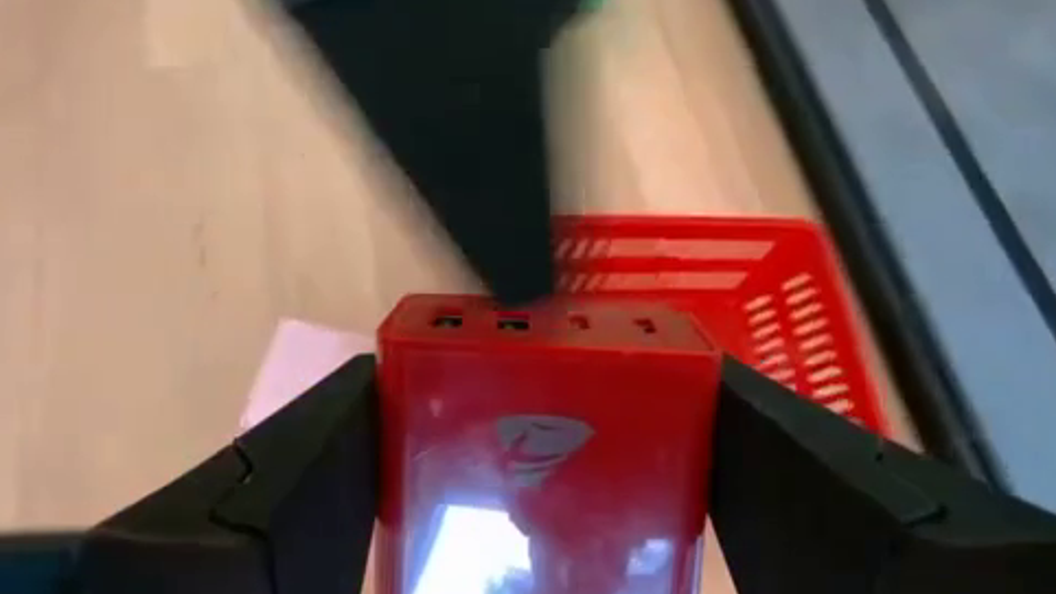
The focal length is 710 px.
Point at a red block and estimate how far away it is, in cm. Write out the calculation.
Location: (546, 400)
Edge pixels: (382, 477), (706, 481)
Size in pixels = √((706 − 382)² + (481 − 477)²) = 324 px
Actual size ≈ 4.2 cm
Depth = focal length × actual size / size in pixels = 710 × 4.2 / 324 = 9.2 cm
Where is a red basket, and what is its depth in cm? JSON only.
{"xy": [739, 268], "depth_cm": 32.2}
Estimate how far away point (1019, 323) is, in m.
1.462
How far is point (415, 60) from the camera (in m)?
0.070
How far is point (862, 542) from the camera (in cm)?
6.4
